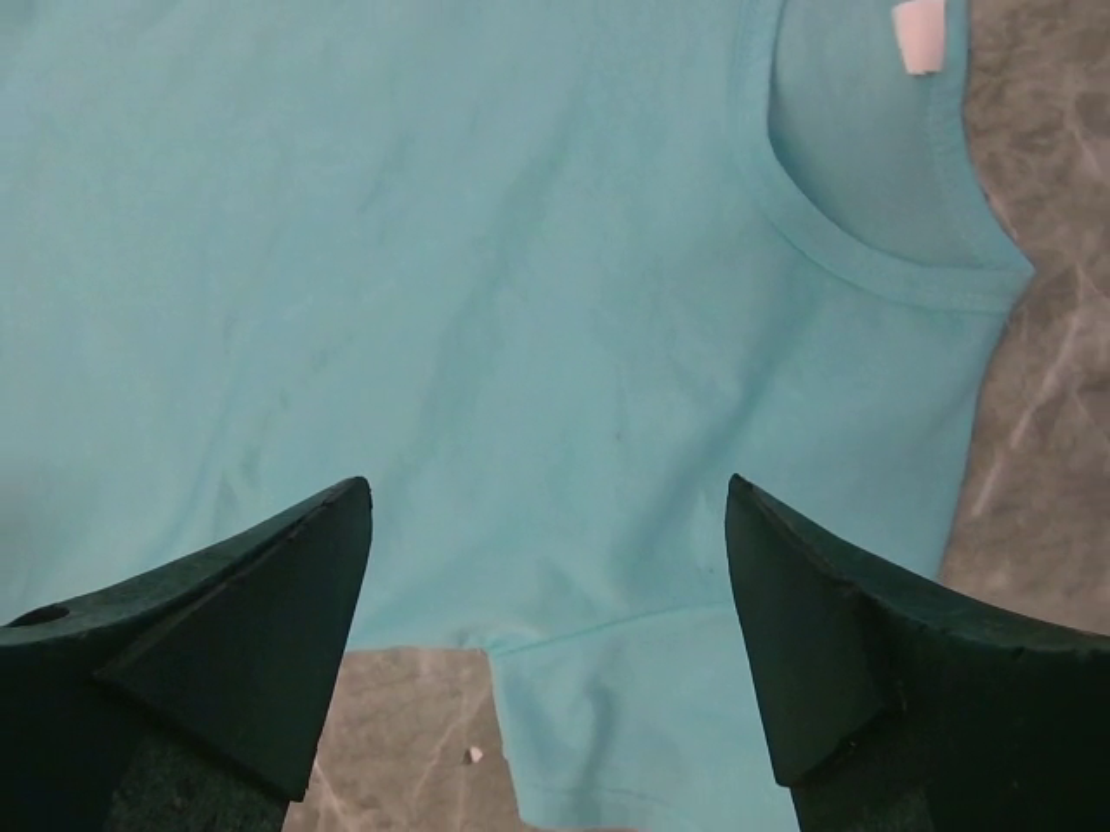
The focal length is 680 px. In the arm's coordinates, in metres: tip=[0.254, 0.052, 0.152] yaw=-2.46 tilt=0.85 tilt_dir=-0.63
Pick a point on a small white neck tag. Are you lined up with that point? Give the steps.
Small white neck tag: pixel (920, 33)
Going straight down, the gripper lands at: (658, 436)
Error right in the picture ≈ 0.097 m
Error up in the picture ≈ 0.152 m
Picture right, in the arm's axes = (cos(yaw), sin(yaw)) = (cos(-2.46), sin(-2.46)) = (-0.777, -0.630)
Picture up, in the arm's axes = (-sin(yaw), cos(yaw)) = (0.630, -0.777)
Move = error right * picture right + error up * picture up = 0.097 * (-0.777, -0.630) + 0.152 * (0.630, -0.777) = (0.020, -0.179) m
New position = tip + move = (0.254, 0.052) + (0.020, -0.179) = (0.274, -0.127) m
Distance to move = sqrt(0.020^2 + (-0.179)^2) = 0.180 m
Lined up (within 0.02 m)? 0.180 >= 0.02, so no
